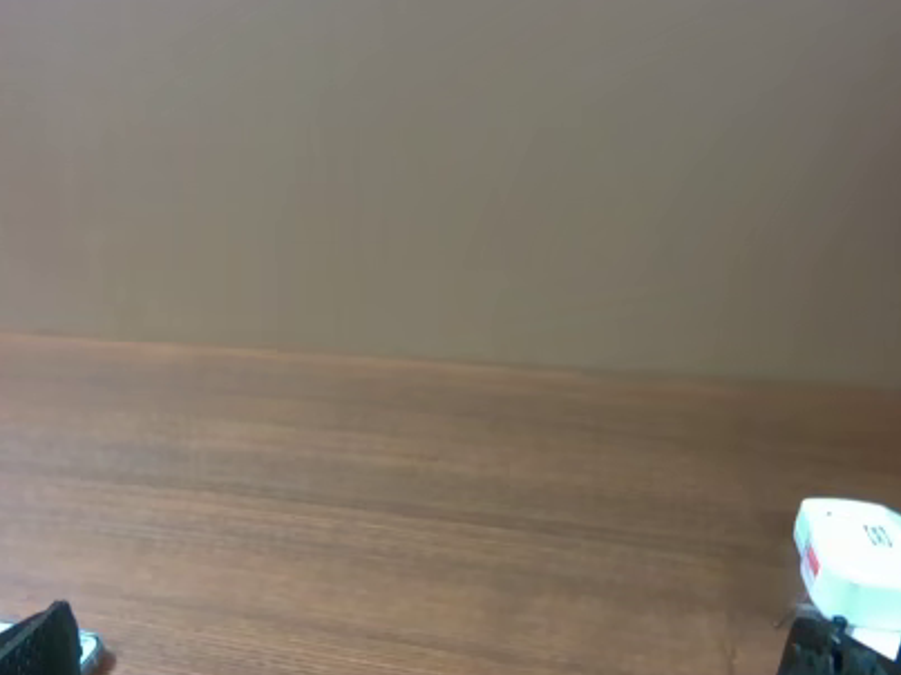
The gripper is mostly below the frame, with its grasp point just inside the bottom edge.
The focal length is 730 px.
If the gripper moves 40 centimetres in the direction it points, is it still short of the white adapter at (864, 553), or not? nope
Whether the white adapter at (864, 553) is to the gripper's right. yep
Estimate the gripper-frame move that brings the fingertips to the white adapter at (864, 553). right: 18.8 centimetres, then down: 12.6 centimetres, then forward: 18.6 centimetres
